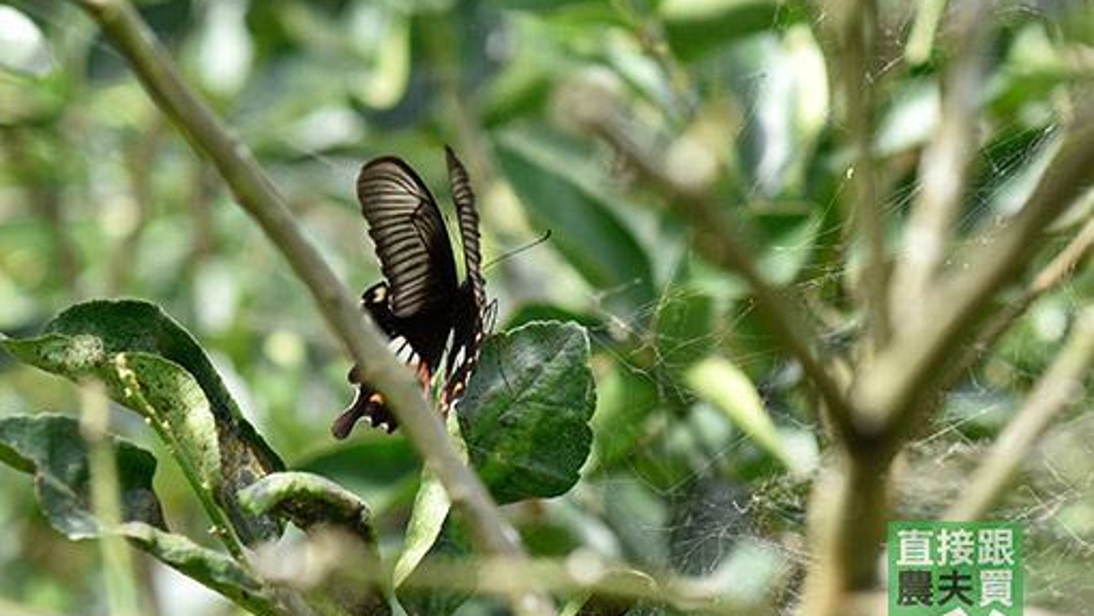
The range from the camera to the green leaf @ (138, 501) is 41 centimeters.
Along the camera's viewing axis, the leaf with holes @ (159, 389) is 40 centimeters out.
